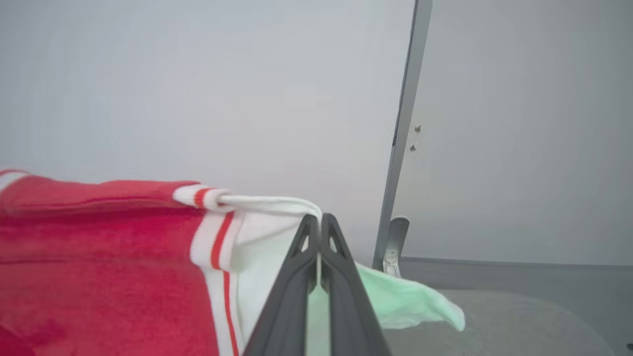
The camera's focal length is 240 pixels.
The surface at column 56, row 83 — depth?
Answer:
31.8 centimeters
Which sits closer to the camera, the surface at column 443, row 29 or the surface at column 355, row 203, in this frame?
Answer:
the surface at column 443, row 29
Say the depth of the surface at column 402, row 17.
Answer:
32.6 centimeters
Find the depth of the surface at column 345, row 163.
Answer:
40.9 centimeters
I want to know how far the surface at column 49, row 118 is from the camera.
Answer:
34.6 centimeters
